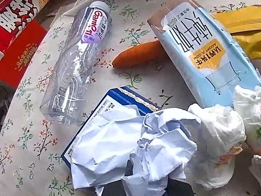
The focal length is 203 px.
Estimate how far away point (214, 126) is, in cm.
10.3
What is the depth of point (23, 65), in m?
0.638
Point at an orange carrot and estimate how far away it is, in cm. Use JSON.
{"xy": [136, 58], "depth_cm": 21.4}
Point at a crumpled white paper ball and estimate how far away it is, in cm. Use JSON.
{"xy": [139, 152], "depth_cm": 10.2}
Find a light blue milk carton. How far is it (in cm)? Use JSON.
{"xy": [205, 51], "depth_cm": 15.0}
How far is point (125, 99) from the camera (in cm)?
19.3
